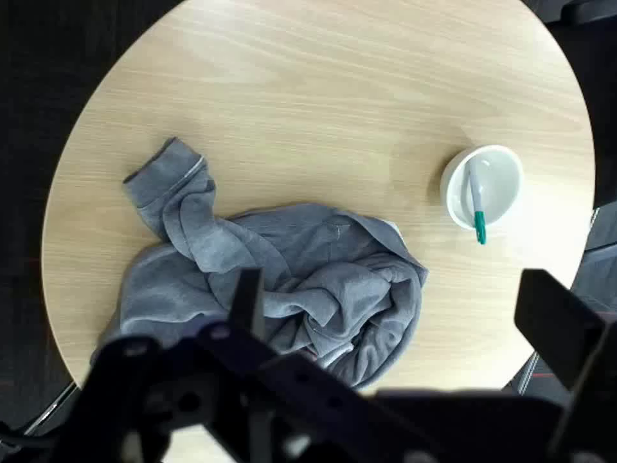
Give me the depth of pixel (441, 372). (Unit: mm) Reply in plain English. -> Pixel (441, 372) is at a depth of 909 mm.
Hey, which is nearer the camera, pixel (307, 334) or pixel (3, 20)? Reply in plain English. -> Of the two, pixel (307, 334) and pixel (3, 20), the one nearest the camera is pixel (307, 334).
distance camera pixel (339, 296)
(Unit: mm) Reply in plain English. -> Relative to the camera, pixel (339, 296) sits at a depth of 653 mm.
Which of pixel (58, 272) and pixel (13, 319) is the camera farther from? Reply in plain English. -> Of pixel (58, 272) and pixel (13, 319), the camera is farther from pixel (13, 319).
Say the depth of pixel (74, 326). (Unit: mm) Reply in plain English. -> The depth of pixel (74, 326) is 658 mm.
